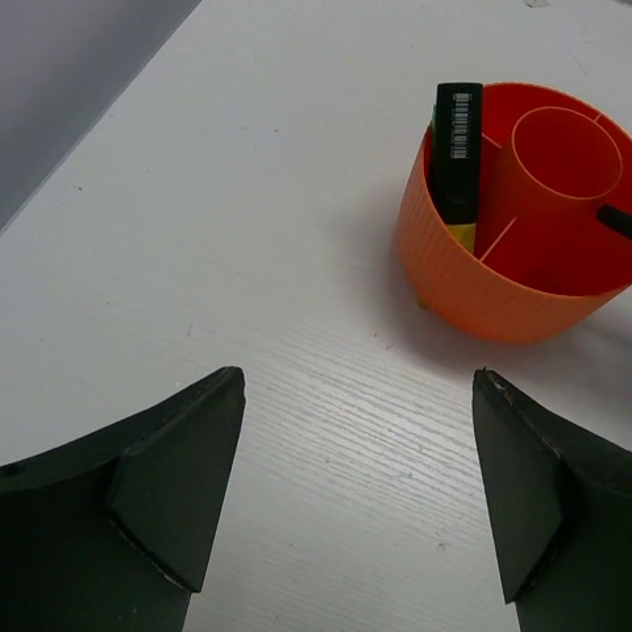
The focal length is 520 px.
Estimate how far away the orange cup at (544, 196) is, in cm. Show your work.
Physical size ≈ 5.3 cm
Opposite edges: (498, 158), (575, 222)
Size in the image = √((575 − 498)² + (222 − 158)²) = 100 px
Distance = focal length × physical size ÷ size in the image = 520 × 5.3 ÷ 100 = 27.6 cm
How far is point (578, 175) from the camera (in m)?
0.296
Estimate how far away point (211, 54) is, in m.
0.417
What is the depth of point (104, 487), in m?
0.076
